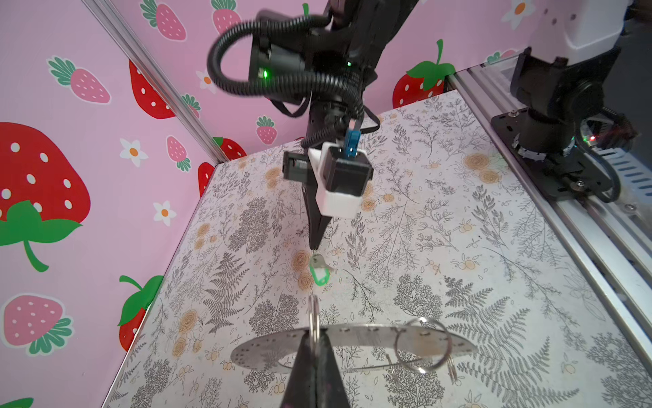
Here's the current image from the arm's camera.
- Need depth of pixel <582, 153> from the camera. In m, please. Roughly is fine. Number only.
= 0.34
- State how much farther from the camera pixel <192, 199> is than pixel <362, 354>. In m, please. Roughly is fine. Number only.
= 0.38
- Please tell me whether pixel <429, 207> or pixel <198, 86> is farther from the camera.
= pixel <198, 86>
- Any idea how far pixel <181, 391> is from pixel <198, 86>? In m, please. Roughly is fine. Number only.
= 0.67
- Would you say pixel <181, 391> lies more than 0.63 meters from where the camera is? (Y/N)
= N.
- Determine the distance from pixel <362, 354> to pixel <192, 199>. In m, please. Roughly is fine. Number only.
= 0.61
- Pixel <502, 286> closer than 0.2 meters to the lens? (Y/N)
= N.
